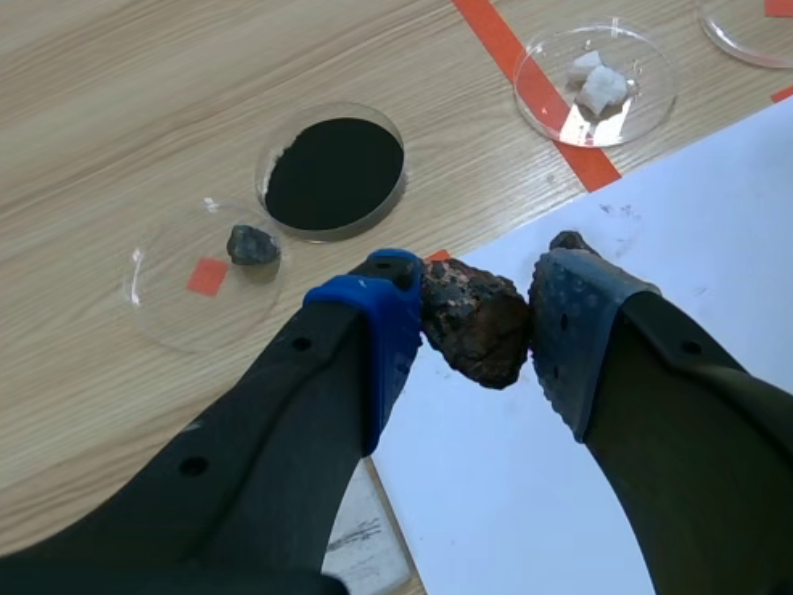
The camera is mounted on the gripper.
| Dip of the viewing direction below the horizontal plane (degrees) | 63 deg |
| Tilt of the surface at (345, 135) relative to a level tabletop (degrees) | 1 deg |
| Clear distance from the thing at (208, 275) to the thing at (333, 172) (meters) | 0.037 meters |
